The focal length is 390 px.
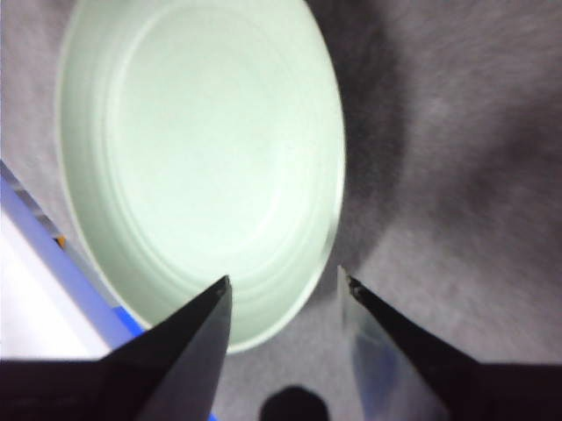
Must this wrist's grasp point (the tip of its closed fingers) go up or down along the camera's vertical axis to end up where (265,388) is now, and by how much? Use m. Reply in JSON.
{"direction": "down", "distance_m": 0.073}

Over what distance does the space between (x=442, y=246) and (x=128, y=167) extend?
0.628ft

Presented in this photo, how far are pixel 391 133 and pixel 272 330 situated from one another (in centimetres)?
9.4

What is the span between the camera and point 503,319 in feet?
0.46

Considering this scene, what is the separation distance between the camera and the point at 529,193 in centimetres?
13.1

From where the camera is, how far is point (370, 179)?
162 mm

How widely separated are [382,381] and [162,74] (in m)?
0.19

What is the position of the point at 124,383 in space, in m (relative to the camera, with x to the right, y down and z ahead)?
(-0.025, 0.027, 0.061)

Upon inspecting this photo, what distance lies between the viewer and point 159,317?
22.0 centimetres

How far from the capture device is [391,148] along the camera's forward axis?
0.15 metres

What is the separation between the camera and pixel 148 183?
0.787 feet

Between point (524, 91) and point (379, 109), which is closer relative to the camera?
point (524, 91)

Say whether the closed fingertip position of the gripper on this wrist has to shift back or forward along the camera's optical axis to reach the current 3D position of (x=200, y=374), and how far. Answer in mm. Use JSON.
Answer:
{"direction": "back", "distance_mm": 35}

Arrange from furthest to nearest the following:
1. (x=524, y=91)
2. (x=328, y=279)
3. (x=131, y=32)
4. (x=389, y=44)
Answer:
(x=131, y=32) → (x=328, y=279) → (x=389, y=44) → (x=524, y=91)

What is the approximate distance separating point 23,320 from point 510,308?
43.6 centimetres

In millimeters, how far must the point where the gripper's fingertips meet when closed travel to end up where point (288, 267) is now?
43

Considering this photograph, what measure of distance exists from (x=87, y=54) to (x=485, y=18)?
0.21 meters

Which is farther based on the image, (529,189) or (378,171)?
(378,171)

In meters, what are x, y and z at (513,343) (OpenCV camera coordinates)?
(0.080, 0.048, 0.141)

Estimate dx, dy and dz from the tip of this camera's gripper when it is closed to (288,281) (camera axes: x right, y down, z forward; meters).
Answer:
(0.000, 0.006, 0.040)

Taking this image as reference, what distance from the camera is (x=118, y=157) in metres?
0.25

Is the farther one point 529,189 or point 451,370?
point 529,189

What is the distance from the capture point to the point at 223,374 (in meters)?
0.24

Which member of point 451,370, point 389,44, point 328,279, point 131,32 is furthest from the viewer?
point 131,32

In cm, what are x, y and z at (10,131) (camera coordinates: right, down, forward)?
(-24.4, -6.9, 34.9)

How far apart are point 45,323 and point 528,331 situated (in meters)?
0.39

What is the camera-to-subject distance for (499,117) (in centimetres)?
13.2
